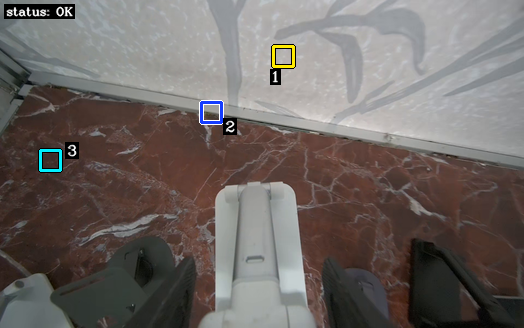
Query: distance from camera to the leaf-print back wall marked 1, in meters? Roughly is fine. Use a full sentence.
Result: Relative to the camera, the leaf-print back wall marked 1 sits at a depth of 0.26 meters.
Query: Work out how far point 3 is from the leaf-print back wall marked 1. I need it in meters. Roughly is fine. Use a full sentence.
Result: From point 3 to the leaf-print back wall marked 1 it is 0.37 meters.
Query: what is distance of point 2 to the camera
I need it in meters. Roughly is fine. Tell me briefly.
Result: Point 2 has a depth from the camera of 0.34 meters.
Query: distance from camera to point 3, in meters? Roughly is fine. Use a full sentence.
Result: Seen from the camera, point 3 lies at a depth of 0.27 meters.
